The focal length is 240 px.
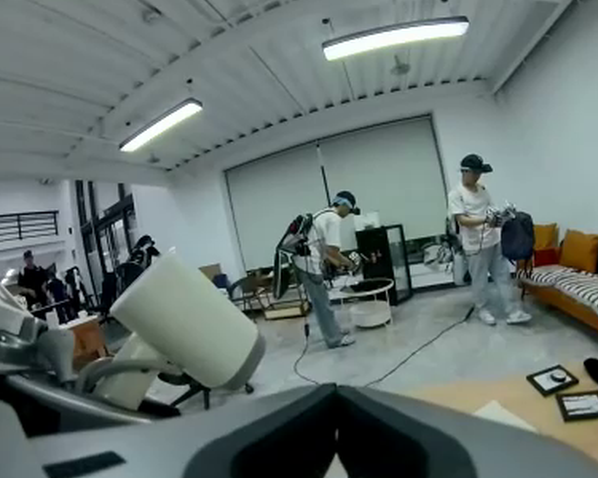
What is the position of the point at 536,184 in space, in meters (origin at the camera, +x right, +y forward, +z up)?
(2.776, 2.051, 0.773)

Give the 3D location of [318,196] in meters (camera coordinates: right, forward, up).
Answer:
(0.266, 3.498, 0.615)

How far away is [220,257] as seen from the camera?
3.945 metres

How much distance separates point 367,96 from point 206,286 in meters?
3.551

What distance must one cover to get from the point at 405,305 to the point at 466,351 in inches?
50.22

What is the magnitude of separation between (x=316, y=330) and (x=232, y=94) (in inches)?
107.51

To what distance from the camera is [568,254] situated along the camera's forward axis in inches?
56.74

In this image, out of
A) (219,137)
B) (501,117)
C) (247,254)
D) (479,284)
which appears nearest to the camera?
(479,284)

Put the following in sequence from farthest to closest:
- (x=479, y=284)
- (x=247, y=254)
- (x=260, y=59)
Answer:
(x=247, y=254), (x=260, y=59), (x=479, y=284)

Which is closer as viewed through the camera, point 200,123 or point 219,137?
point 200,123

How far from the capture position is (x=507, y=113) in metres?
2.368

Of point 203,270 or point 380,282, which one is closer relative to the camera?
point 380,282

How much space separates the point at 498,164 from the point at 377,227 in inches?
73.83

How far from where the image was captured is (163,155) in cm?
349.0

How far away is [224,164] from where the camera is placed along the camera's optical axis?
381.9 cm

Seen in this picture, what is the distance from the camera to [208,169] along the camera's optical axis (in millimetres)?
3916

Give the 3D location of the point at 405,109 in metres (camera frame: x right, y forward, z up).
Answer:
(1.345, 2.858, 1.775)

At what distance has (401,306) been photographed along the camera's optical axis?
2649 mm

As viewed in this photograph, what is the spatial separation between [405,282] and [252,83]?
2.907m

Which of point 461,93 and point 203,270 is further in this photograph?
point 203,270

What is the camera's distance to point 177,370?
0.552 feet

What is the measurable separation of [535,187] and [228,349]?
353.4cm

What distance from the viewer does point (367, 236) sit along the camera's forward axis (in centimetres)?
287.3
